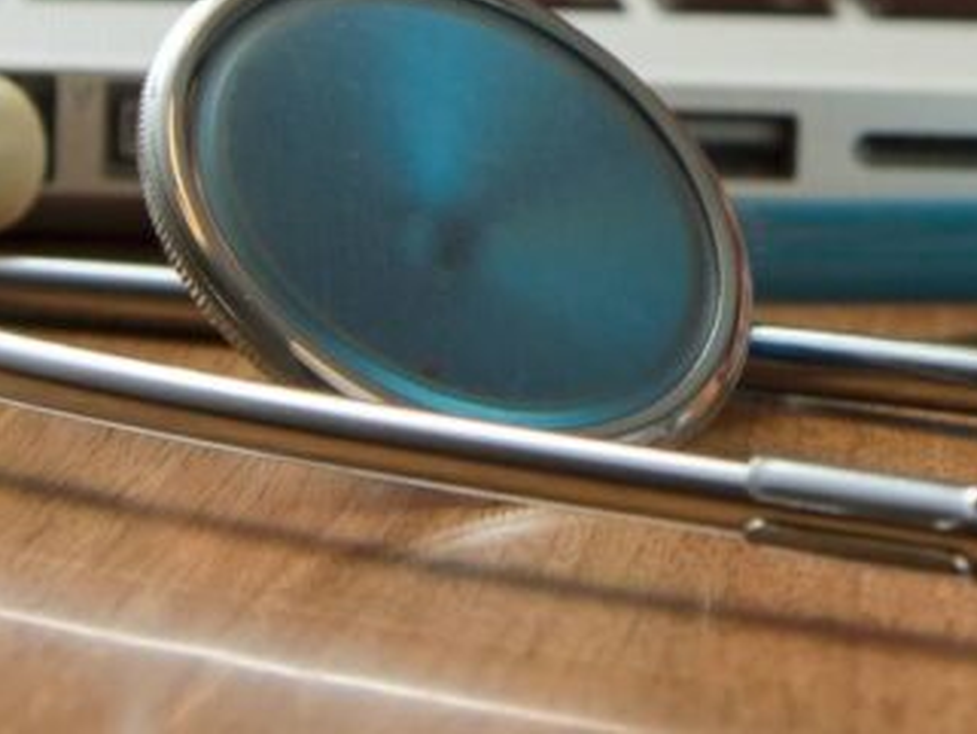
[request] wondering how long the stethoscope chest piece is
A) 1.4cm B) 2.5cm C) 4.4cm
[reply] C
